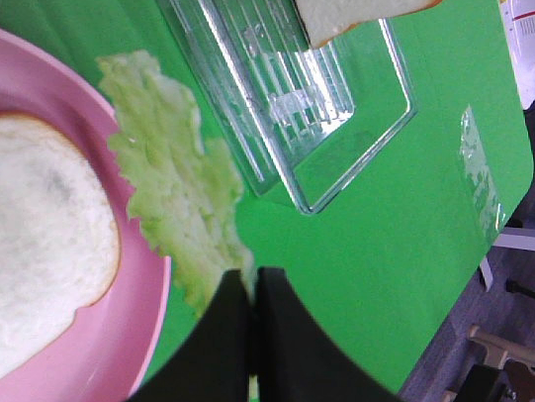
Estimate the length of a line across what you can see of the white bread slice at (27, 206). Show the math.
Actual size ≈ 10.1 cm
Opposite edges: (27, 115), (27, 358)
Apparent size = 358 − 115 = 243 px
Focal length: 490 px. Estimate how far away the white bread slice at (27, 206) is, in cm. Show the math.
Distance = focal length × actual size ÷ apparent size = 490 × 10.1 ÷ 243 = 20.4 cm
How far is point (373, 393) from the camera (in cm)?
6.8
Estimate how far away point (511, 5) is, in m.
1.550
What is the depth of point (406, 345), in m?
0.430
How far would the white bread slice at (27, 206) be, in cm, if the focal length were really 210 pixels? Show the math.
Distance = focal length × actual size ÷ apparent size = 210 × 10.1 ÷ 243 = 8.7 cm
